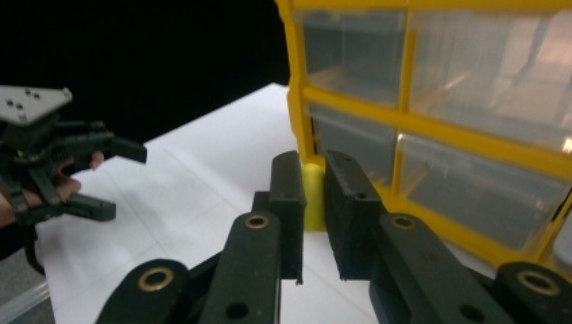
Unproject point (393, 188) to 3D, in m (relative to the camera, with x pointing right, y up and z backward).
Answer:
(0.109, -0.027, -0.298)

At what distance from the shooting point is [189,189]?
40.2 cm

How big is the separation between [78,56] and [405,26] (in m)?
0.990

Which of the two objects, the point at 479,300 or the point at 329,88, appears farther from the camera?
the point at 329,88

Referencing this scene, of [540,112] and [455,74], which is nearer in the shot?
[540,112]

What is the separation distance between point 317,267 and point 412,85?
182 mm

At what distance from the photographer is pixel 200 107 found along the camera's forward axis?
1.158 metres

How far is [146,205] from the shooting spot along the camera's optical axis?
386 millimetres

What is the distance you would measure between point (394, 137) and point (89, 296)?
329 mm

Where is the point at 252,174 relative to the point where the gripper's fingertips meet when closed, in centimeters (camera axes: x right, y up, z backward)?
(-5.4, -1.2, -29.9)

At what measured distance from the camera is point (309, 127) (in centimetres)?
36.0

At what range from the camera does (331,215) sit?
0.296 ft

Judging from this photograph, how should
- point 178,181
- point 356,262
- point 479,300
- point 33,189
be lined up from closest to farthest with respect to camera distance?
point 479,300
point 356,262
point 33,189
point 178,181

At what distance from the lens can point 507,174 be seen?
8.09 inches

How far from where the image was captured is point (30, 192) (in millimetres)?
264

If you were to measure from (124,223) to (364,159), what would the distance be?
0.301m

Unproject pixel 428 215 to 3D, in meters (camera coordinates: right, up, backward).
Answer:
(0.137, -0.051, -0.280)

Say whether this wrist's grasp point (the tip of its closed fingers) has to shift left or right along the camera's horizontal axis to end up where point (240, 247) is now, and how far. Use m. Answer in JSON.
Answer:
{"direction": "left", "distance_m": 0.018}

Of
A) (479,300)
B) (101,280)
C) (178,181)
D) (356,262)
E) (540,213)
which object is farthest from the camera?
(178,181)

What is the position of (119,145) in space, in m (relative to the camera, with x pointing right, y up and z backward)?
(-0.191, 0.019, -0.336)

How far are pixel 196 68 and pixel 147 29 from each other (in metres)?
0.202

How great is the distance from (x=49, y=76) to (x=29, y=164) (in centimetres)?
77.4

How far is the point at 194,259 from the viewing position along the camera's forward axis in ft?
1.005

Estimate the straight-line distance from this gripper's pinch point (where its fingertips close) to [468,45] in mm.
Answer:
158

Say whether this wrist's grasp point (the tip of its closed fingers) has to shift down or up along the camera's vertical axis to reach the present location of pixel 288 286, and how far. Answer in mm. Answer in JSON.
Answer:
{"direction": "down", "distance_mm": 108}

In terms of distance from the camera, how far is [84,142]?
1.050 ft

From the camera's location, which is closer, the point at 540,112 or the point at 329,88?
the point at 540,112
